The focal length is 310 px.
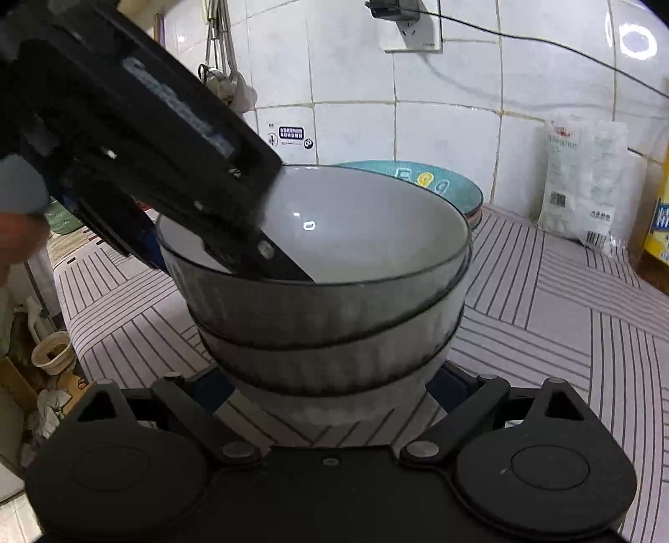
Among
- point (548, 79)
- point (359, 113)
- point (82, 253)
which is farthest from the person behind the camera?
point (359, 113)

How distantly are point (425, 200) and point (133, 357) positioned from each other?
21.2cm

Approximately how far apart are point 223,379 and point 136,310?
177 mm

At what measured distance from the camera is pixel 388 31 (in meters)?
0.32

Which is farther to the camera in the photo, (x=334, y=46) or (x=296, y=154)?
(x=296, y=154)

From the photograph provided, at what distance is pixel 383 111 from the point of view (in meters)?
0.40

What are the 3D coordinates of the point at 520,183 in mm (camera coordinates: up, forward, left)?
(139, 340, -247)

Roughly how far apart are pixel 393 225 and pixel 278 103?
1.597 feet

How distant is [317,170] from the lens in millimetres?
158

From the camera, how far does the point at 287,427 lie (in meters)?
0.14

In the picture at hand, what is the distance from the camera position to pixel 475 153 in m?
0.36

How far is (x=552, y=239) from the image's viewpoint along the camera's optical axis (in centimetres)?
29.9

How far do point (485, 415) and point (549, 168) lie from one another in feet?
1.14

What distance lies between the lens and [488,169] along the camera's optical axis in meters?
0.36

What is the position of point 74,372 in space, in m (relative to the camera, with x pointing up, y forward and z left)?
(-0.393, 1.053, 1.212)

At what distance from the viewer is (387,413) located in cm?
14.7

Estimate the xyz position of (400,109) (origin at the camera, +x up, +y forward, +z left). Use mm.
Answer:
(257, 386, -97)

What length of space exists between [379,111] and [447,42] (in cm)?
15.2

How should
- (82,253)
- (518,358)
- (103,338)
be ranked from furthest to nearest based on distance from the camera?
(82,253) > (103,338) > (518,358)

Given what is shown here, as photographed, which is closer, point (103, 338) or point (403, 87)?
point (103, 338)

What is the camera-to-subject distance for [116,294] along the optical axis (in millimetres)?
251

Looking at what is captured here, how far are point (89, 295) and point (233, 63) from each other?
1.763 feet

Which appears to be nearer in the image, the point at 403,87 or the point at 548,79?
the point at 548,79
